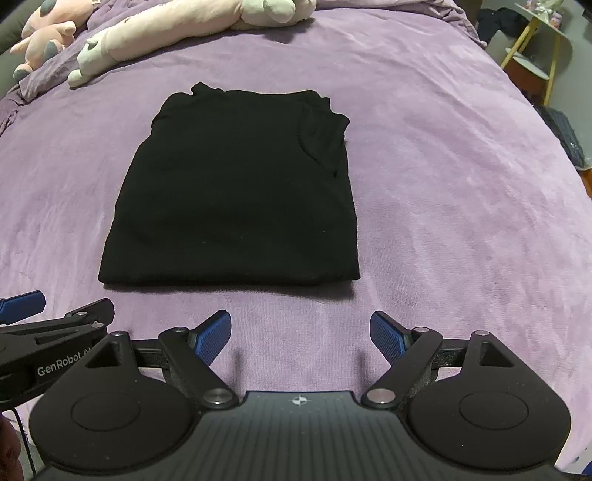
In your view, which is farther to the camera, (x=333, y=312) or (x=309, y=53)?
(x=309, y=53)

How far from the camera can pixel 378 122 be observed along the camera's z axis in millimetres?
308

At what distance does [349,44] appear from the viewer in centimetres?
42.6

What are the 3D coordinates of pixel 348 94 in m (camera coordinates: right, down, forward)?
(0.069, -0.218, 0.337)

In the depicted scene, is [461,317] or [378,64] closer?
[461,317]

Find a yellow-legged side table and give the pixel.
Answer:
(531, 64)

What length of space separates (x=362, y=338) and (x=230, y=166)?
18.2 cm

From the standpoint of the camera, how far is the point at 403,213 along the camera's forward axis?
23.9cm

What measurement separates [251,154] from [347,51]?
0.35 meters

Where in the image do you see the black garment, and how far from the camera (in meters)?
(236, 192), 0.220 meters

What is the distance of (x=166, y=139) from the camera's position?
0.858 feet

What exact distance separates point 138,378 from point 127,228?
20.3 cm

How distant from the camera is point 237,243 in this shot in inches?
8.20

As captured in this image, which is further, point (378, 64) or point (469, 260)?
point (378, 64)

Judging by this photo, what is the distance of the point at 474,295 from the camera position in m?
0.20

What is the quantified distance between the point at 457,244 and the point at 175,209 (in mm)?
251

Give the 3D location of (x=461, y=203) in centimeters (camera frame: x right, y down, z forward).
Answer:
(16.5, -4.8, 24.4)

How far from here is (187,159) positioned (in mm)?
242

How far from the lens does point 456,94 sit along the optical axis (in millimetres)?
340
